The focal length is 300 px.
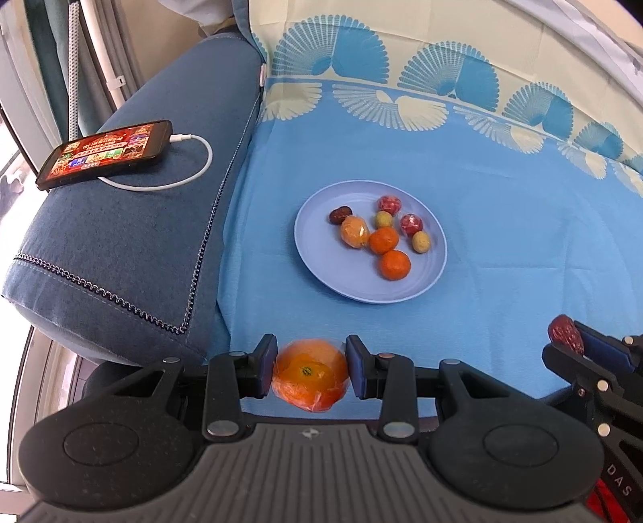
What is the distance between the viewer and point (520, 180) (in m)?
0.48

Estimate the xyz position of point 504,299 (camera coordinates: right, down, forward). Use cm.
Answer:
(26.0, 4.2, 34.4)

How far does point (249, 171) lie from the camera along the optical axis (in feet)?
1.50

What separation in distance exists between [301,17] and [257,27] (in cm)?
9.9

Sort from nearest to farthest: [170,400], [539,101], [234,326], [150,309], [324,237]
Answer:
1. [170,400]
2. [150,309]
3. [234,326]
4. [324,237]
5. [539,101]

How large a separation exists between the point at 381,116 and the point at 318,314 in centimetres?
47.1

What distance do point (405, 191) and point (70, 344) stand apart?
1.634 ft

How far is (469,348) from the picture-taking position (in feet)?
1.02

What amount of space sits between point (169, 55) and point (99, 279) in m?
0.90

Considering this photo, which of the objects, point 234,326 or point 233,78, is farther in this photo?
point 233,78

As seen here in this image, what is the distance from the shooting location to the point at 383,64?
0.56 metres

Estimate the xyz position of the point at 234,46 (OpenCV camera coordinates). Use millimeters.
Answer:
(-167, -473, 491)

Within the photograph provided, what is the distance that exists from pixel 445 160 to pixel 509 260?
0.23 metres

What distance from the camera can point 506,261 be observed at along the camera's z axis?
379 mm

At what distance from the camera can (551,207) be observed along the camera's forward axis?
0.45m

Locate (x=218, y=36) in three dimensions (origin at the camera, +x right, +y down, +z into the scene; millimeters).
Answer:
(-220, -541, 515)

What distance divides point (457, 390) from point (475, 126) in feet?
2.33

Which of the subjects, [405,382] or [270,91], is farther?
[270,91]

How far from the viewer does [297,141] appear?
20.46 inches

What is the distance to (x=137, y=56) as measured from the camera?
0.68 m

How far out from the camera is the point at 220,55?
1.481 ft

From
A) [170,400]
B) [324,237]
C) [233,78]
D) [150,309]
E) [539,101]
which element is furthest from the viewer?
[539,101]

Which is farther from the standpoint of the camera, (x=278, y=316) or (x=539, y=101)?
(x=539, y=101)
